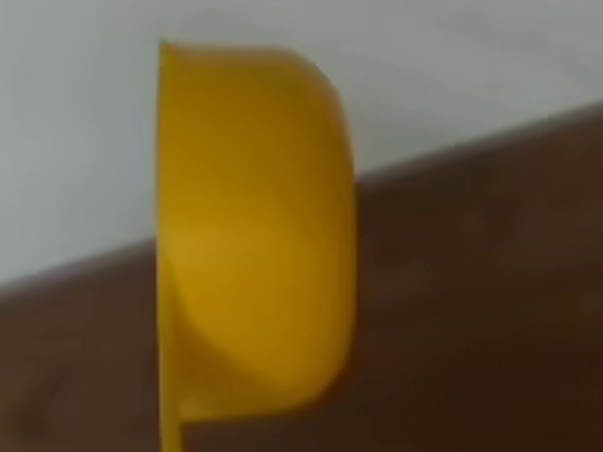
For the spot at pixel [314, 291] versus the spot at pixel [497, 13], the deeper object is the spot at pixel [497, 13].
Measured from the camera, the spot at pixel [88, 169] is 0.487 metres away.
From the lens, the spot at pixel [146, 247] is about 0.547 metres away.
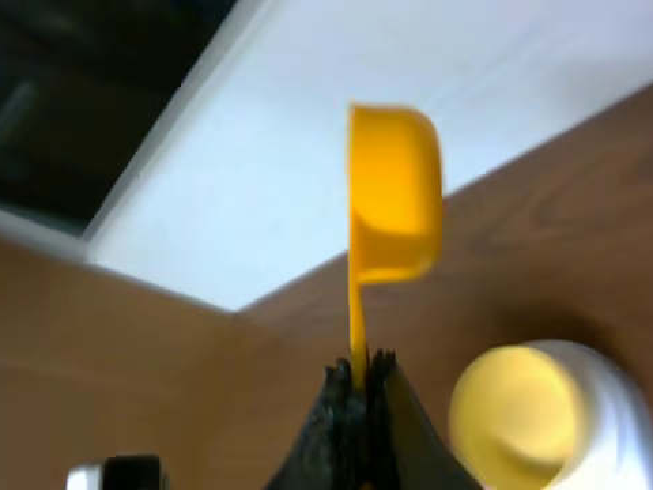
For the spot at pixel [431, 304] versus the spot at pixel [395, 193], the deeper object is the spot at pixel [431, 304].
Measured from the camera, the bright yellow scoop near [393, 191] is 0.107 metres away.
From the lens, the small pale-yellow bowl near [517, 411] is about 0.395 metres away.
